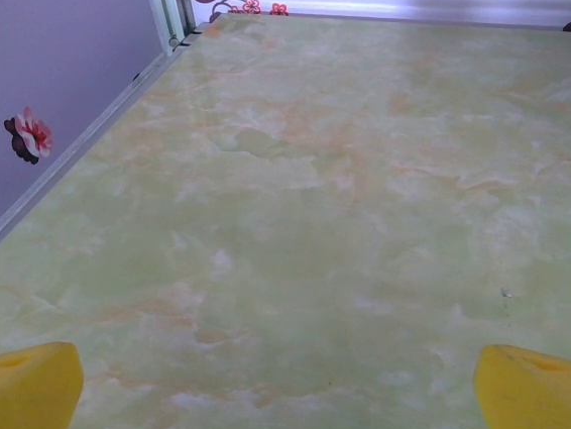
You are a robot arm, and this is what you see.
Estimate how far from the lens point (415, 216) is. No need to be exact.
0.22 meters

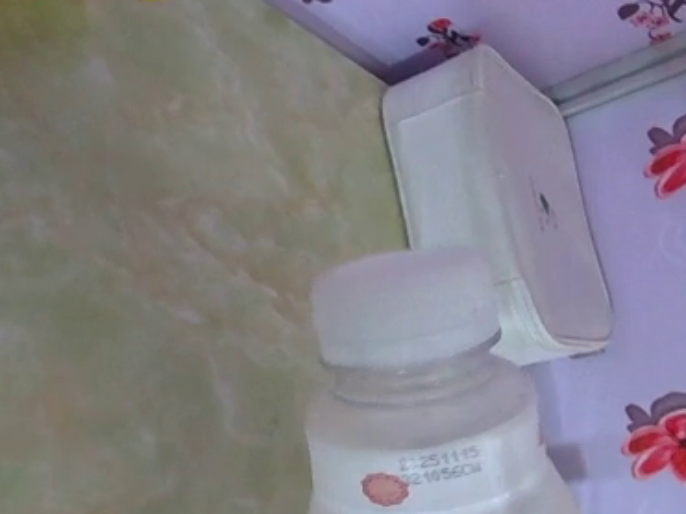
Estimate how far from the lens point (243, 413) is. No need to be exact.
0.39 meters

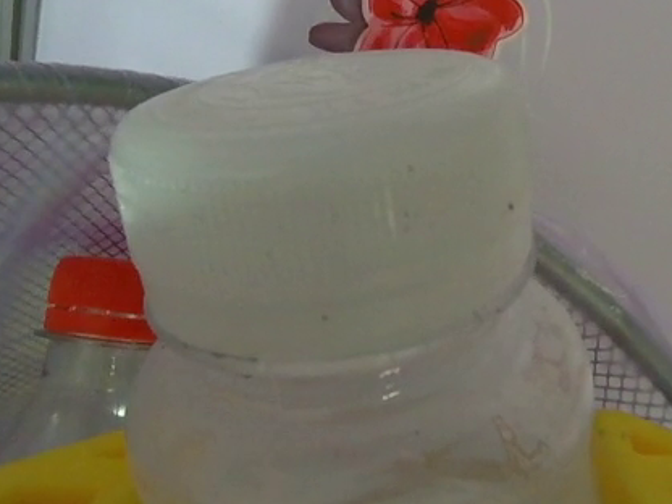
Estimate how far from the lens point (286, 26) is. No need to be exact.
0.32 meters

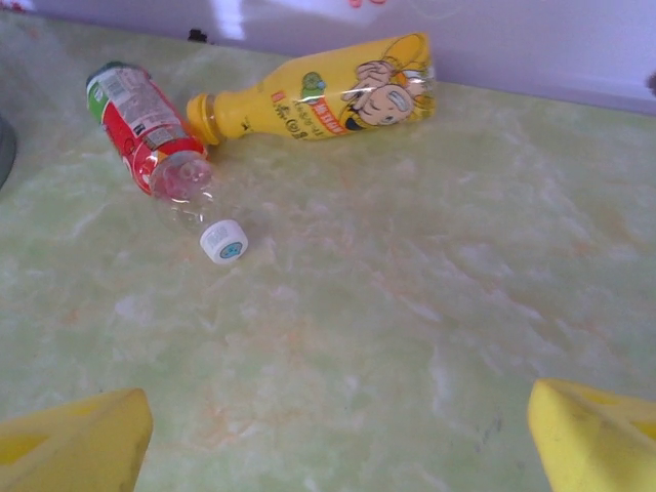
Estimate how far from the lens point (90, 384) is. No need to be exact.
0.27 meters

